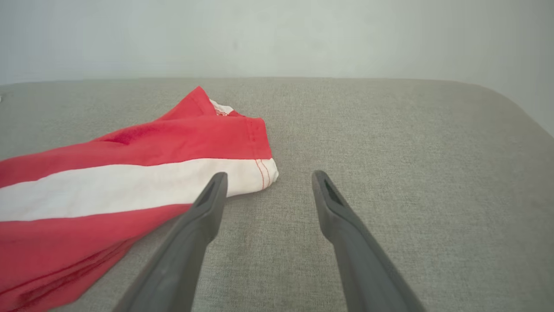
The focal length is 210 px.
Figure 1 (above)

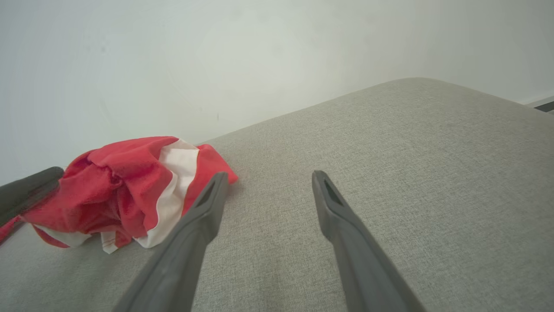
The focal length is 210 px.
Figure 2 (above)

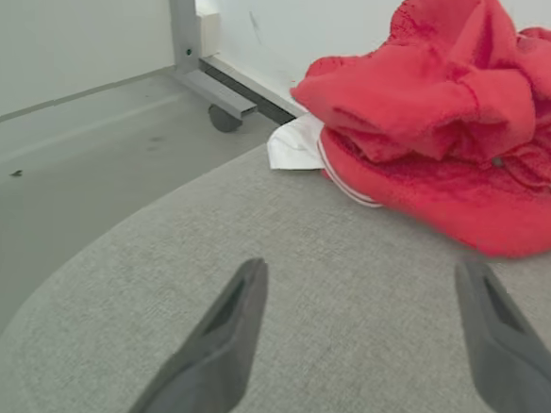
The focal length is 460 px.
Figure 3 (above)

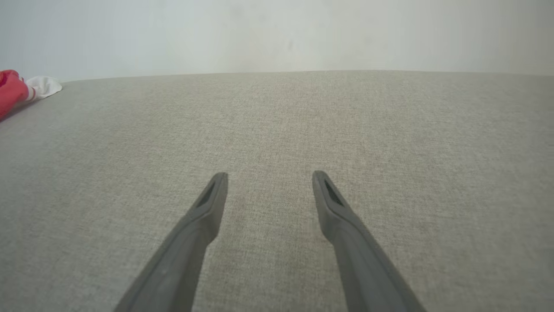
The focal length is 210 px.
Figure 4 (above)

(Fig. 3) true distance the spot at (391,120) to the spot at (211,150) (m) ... 0.767
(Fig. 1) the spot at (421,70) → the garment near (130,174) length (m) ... 0.578
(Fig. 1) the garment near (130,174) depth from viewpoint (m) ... 0.157
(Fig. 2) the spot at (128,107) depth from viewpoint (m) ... 0.575
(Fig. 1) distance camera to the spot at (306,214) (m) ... 0.178
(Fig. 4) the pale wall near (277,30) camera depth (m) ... 0.435
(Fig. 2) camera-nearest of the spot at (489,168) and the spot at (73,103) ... spot at (489,168)
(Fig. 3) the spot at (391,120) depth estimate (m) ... 0.220
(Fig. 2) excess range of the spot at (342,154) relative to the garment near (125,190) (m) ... 0.067
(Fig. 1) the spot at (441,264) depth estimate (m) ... 0.155
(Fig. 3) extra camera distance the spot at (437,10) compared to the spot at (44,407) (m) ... 0.085
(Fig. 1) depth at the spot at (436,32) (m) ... 0.412
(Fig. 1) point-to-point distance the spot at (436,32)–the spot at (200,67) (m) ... 0.509
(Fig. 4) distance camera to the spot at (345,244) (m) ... 0.075
